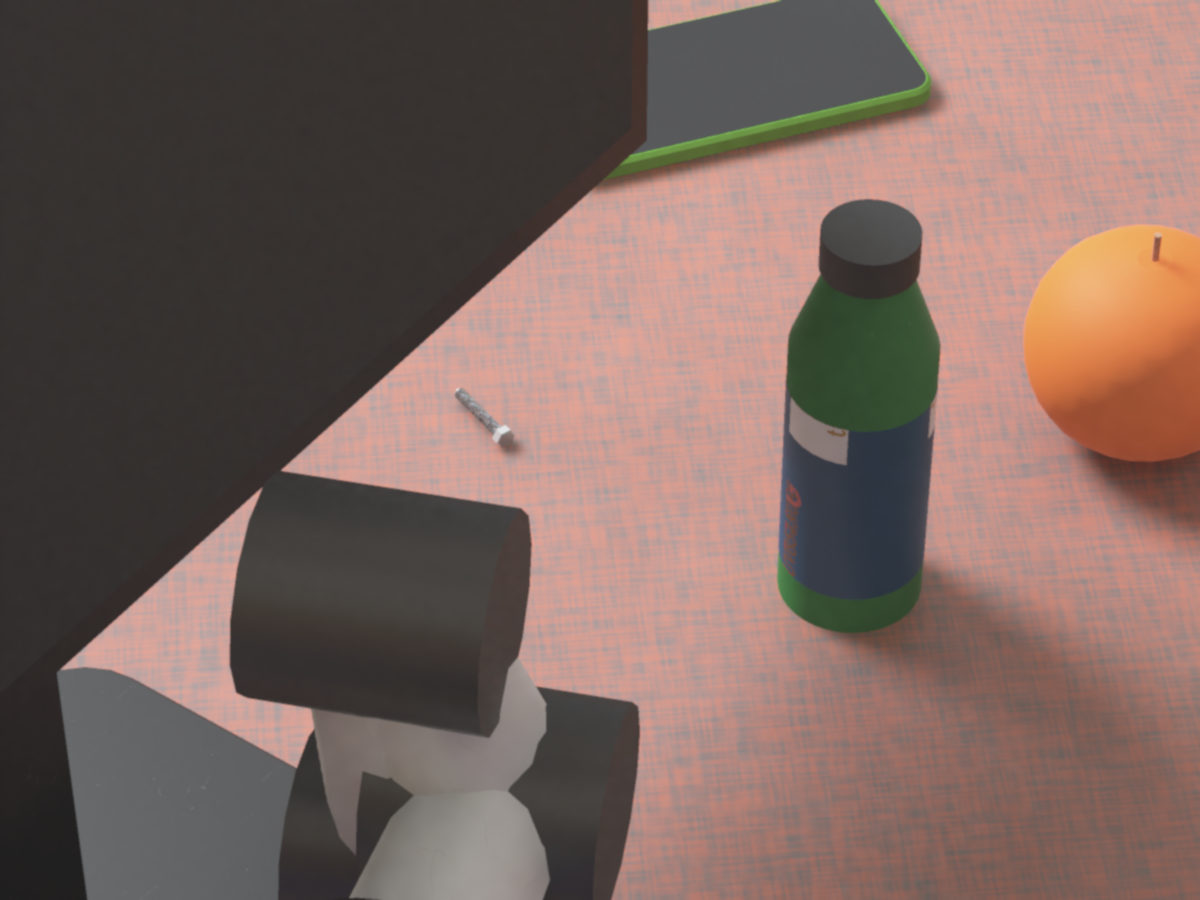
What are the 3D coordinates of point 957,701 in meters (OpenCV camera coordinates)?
(0.110, 0.077, 1.218)

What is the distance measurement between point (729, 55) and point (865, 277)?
307 millimetres

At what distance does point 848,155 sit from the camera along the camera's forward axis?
1411mm

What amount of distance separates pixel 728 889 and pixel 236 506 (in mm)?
192

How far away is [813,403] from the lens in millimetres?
1180

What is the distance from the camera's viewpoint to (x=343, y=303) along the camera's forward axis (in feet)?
3.599

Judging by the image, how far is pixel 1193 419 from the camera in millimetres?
1257

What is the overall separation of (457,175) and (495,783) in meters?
0.264

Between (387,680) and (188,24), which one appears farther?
(188,24)

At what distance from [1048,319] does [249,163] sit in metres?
0.336

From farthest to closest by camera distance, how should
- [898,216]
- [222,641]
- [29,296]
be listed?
1. [222,641]
2. [898,216]
3. [29,296]

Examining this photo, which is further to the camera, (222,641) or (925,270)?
(925,270)

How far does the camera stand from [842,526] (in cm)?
120.8

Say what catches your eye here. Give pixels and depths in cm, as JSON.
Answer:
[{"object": "phone", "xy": [771, 77], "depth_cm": 143.0}]

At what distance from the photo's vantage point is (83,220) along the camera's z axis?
3.193 feet

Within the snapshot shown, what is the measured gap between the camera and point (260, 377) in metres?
1.076

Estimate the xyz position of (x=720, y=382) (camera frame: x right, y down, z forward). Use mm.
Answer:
(40, -23, 1324)

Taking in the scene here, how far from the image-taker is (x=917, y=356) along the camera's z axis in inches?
46.11
